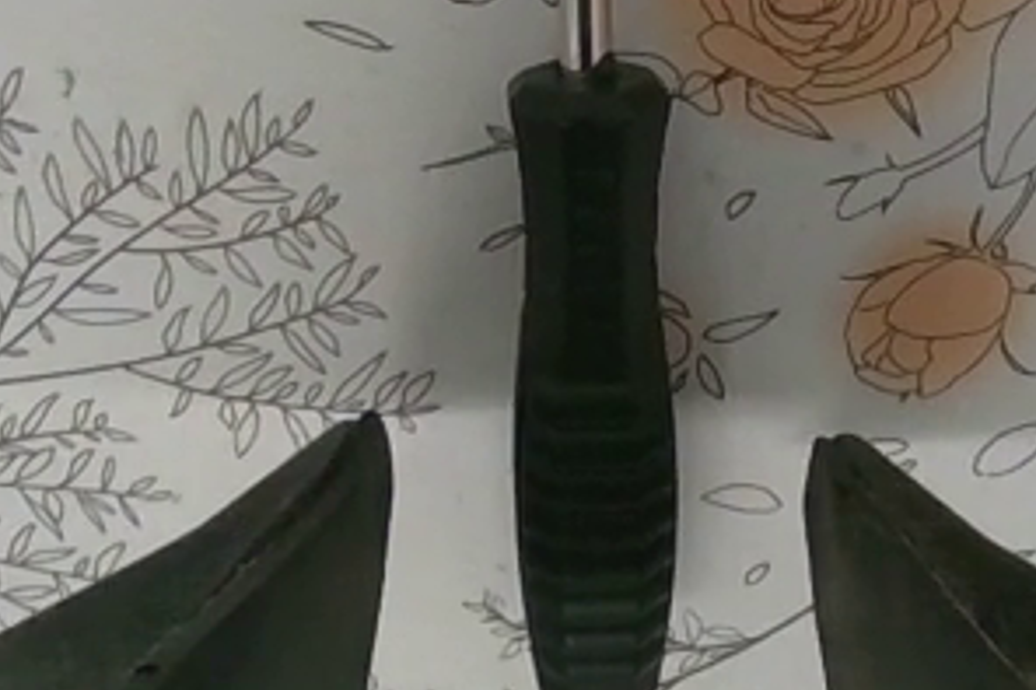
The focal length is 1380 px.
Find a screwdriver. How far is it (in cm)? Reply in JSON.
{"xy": [596, 450], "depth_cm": 14.1}
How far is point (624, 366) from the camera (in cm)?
13.9
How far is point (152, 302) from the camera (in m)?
0.154
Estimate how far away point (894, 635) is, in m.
0.100
